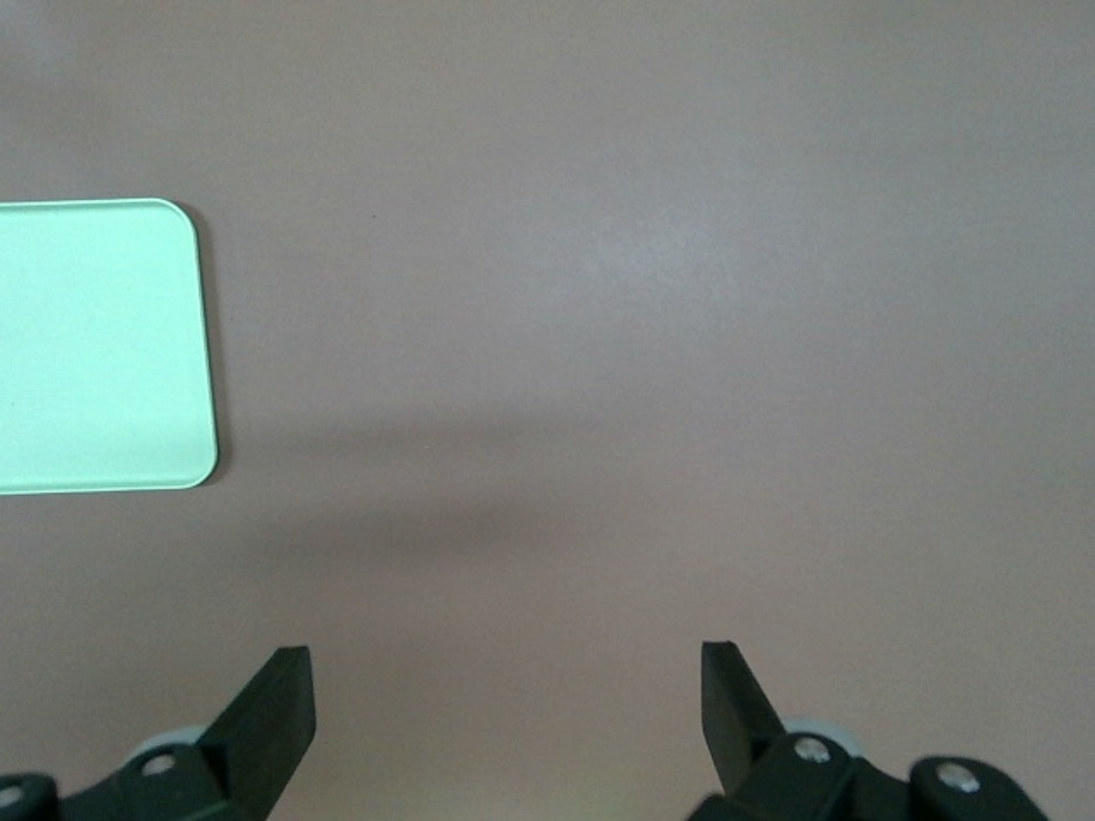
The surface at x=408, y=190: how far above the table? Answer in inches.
The surface at x=408, y=190 is 0.0 inches above the table.
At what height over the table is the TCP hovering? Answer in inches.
The fingertips are 18.2 inches off the table.
